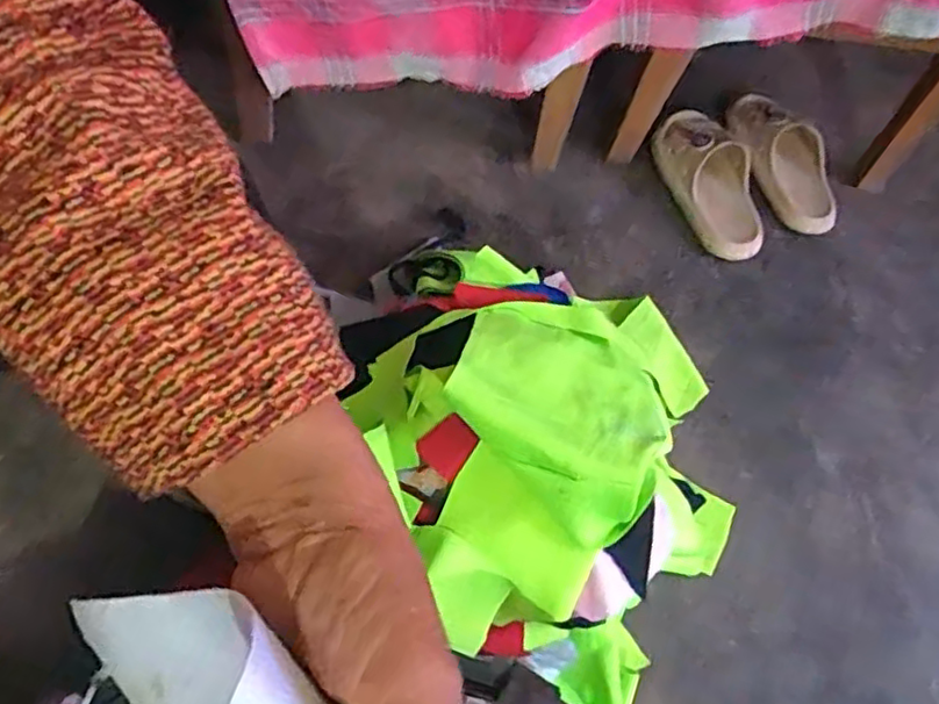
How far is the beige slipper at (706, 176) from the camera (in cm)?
93.8
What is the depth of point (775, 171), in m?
0.952
